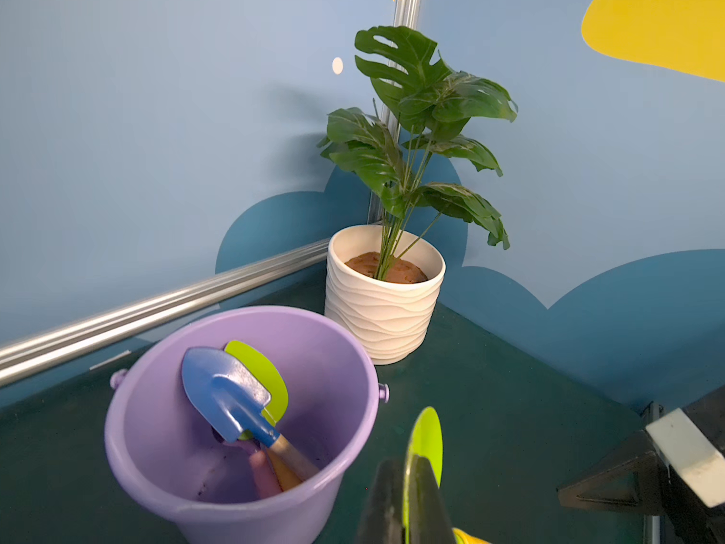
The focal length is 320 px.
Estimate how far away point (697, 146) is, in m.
0.483
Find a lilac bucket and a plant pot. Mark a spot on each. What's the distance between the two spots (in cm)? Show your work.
Lilac bucket: pixel (332, 379), depth: about 36.7 cm
Plant pot: pixel (383, 311), depth: about 48.2 cm
Difference across the image: about 7.7 cm
Depth difference = 48.2 - 36.7 = 11.5 cm
Straight-line distance = sqrt(difference across the image^2 + depth difference^2) = sqrt(7.7^2 + 11.5^2) = 13.8 cm
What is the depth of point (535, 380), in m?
0.584
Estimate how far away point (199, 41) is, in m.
0.415
